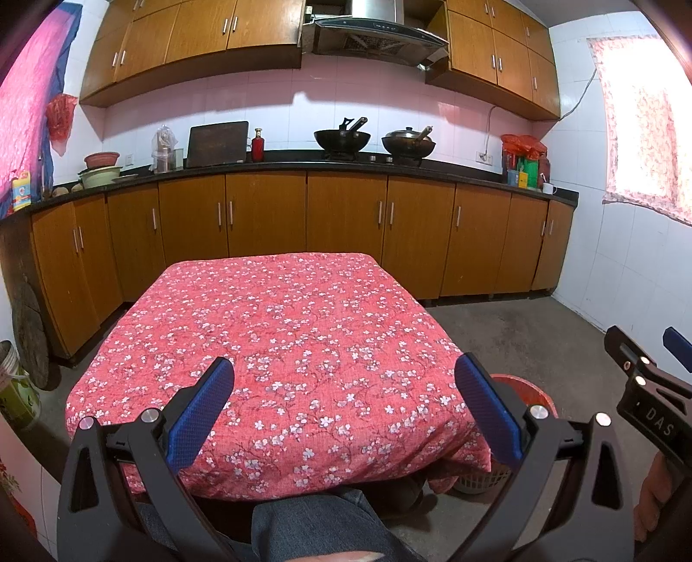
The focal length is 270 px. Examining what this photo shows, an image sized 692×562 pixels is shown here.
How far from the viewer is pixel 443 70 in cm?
121.4

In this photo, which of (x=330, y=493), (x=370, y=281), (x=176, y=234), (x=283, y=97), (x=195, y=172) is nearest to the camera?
(x=330, y=493)

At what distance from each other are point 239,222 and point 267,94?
0.980 m

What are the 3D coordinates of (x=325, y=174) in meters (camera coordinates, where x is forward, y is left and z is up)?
(1.136, 0.088, 0.485)

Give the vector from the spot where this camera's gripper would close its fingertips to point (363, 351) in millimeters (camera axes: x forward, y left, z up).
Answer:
(209, -24, -57)

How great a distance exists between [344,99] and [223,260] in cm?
145.8

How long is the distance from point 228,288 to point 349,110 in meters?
1.548

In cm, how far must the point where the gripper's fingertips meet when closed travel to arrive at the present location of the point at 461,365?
5.7

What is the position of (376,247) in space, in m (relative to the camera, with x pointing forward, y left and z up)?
(1.309, -0.154, 0.168)

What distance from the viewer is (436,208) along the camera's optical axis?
4.177 ft

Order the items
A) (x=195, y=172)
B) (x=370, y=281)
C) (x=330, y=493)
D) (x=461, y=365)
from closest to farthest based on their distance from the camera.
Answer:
(x=461, y=365) < (x=330, y=493) < (x=370, y=281) < (x=195, y=172)

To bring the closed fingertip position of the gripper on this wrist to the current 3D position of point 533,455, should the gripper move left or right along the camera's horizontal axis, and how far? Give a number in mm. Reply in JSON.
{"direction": "right", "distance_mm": 52}

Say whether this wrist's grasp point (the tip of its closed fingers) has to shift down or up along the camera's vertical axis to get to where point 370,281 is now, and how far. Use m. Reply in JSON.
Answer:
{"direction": "up", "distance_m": 0.034}

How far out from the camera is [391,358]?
329mm

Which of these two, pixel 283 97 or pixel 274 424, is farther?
pixel 283 97

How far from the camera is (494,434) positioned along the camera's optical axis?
0.237ft

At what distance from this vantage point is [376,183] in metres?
1.185

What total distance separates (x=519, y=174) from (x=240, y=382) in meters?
2.172

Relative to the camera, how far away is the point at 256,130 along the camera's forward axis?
1404 mm

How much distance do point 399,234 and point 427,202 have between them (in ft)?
0.709

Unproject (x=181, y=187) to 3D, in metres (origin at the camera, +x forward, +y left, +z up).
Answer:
(1.036, 0.778, 0.444)

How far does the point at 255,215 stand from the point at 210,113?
98.5 centimetres

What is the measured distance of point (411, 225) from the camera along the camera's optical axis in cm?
129.1

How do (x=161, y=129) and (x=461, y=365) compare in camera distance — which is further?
(x=161, y=129)

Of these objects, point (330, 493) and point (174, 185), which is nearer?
point (330, 493)

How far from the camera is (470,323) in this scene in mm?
1355

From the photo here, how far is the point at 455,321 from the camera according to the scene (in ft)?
4.490
